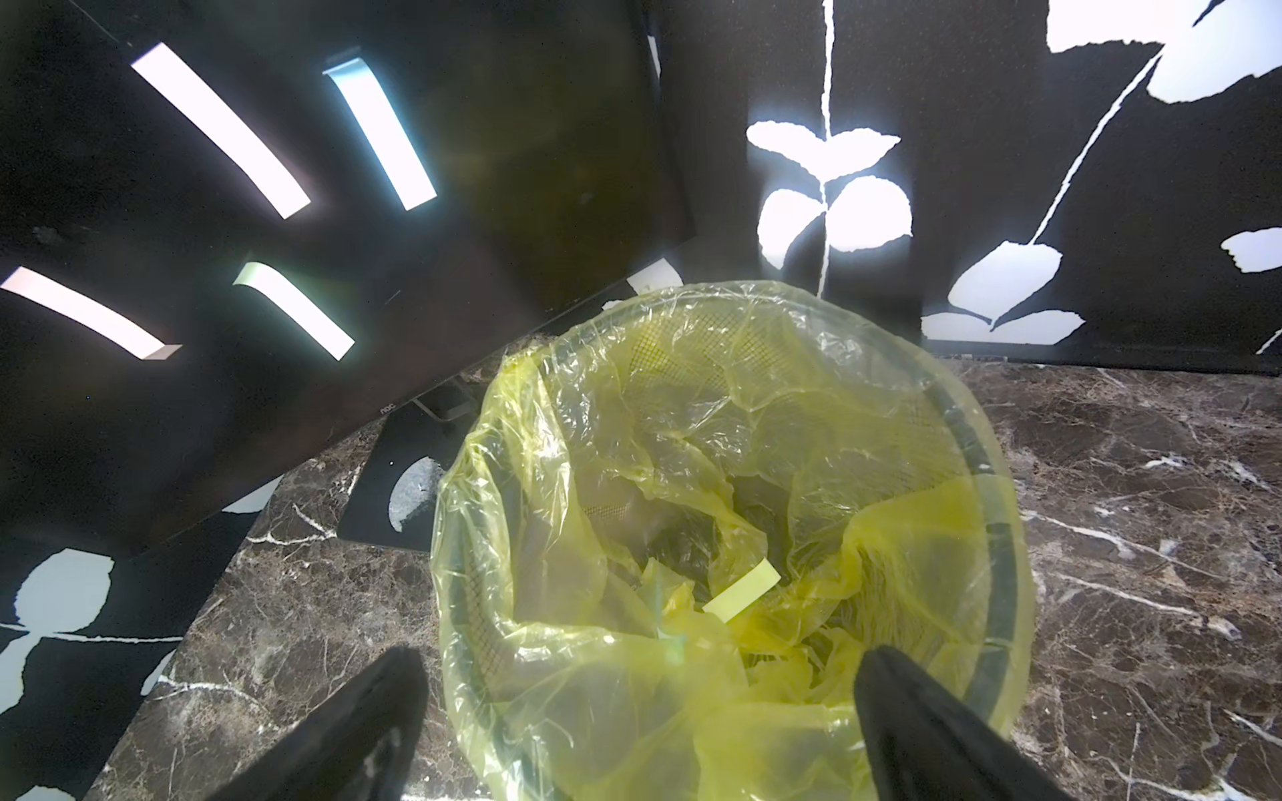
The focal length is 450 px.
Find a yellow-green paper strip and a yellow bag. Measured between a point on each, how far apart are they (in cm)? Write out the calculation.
Yellow-green paper strip: at (750, 588), depth ≈ 37.5 cm
Yellow bag: at (728, 429), depth ≈ 33.4 cm
Gap across the image ≈ 12.8 cm
Depth gap = 37.5 - 33.4 = 4.1 cm
Straight-line distance = sqrt(gap across the image^2 + depth gap^2) = sqrt(12.8^2 + 4.1^2) = 13.4 cm
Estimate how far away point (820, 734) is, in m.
0.16
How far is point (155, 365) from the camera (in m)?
0.30
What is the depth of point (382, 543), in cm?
54.1
